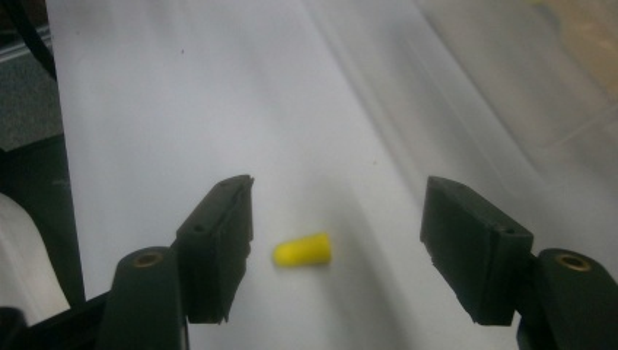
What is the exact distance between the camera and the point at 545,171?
15.0 centimetres

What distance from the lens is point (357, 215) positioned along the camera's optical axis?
0.479 ft

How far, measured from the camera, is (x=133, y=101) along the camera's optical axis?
17.2cm

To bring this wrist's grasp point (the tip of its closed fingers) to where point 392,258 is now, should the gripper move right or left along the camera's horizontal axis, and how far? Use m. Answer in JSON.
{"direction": "right", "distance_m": 0.028}

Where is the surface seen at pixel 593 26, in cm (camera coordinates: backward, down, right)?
(-17.7, -8.3, 16.0)

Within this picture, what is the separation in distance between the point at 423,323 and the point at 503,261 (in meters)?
0.075

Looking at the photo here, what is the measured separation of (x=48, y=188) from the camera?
253mm

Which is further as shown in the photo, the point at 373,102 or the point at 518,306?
the point at 373,102

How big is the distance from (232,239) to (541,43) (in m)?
0.200

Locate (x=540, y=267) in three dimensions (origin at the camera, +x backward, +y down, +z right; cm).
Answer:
(-6.3, 1.9, 4.7)

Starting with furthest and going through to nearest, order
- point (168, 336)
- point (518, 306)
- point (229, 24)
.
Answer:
point (229, 24) → point (518, 306) → point (168, 336)

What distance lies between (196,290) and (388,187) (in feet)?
0.345

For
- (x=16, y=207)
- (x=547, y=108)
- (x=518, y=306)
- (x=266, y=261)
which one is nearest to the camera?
(x=518, y=306)

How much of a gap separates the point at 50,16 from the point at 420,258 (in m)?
0.256

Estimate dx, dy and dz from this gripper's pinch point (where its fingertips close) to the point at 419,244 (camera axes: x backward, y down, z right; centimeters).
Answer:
(-2.8, 2.4, 4.0)

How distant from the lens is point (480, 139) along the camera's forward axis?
15.7cm

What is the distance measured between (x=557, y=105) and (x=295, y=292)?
0.161 meters

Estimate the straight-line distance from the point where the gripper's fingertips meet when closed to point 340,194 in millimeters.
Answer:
38

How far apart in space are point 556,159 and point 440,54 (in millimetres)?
79

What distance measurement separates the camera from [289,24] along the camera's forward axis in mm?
188

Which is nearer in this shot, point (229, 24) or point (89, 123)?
point (89, 123)

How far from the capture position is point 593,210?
0.468ft

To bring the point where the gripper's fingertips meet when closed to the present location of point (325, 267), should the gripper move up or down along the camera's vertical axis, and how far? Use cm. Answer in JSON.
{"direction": "down", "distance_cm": 3.4}

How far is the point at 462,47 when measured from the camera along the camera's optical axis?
0.579ft

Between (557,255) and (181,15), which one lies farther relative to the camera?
(181,15)

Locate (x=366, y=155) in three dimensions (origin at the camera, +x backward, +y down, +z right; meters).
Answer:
(-0.156, -0.010, 0.029)

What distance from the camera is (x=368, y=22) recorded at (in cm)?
18.6
